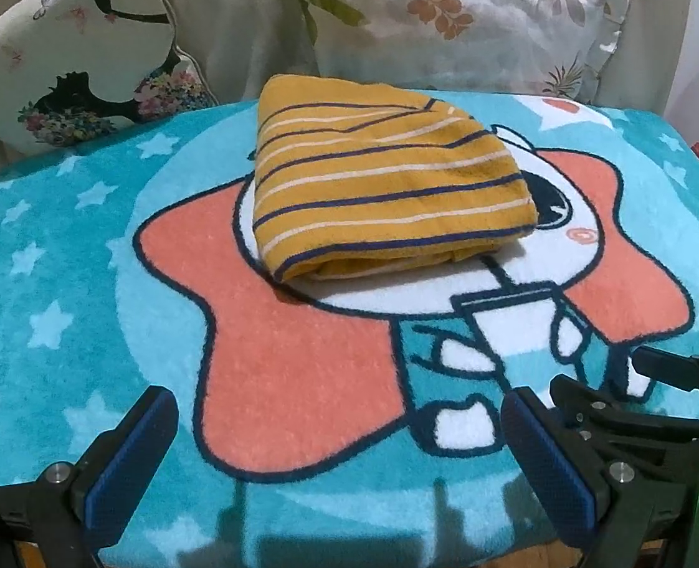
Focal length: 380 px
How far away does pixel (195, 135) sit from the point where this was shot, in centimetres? The depth is 41.3 centimeters.
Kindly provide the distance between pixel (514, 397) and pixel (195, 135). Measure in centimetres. ~44.4 centimeters
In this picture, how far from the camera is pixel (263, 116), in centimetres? Estimated at 33.0 centimeters.
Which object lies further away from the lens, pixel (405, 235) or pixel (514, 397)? I'd go with pixel (405, 235).
